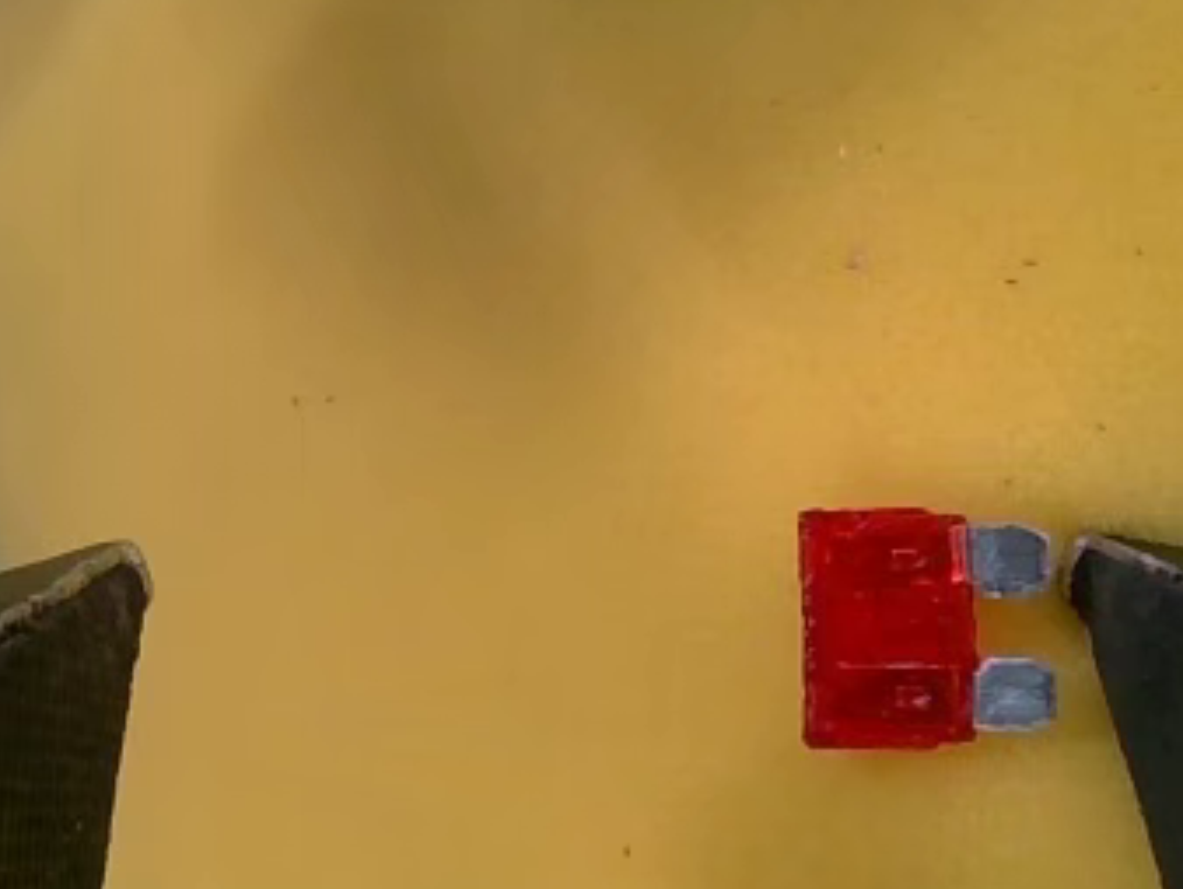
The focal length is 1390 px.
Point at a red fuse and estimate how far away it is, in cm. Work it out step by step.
Pixel: (897, 673)
Edge pixels: (927, 512), (927, 747)
Size in the image = 747 - 512 = 235 px
True size: about 1.7 cm
Depth = focal length * true size / size in the image = 1390 * 1.7 / 235 = 10.1 cm
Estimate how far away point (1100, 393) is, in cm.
9.9
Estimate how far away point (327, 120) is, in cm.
17.0
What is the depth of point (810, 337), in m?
0.117
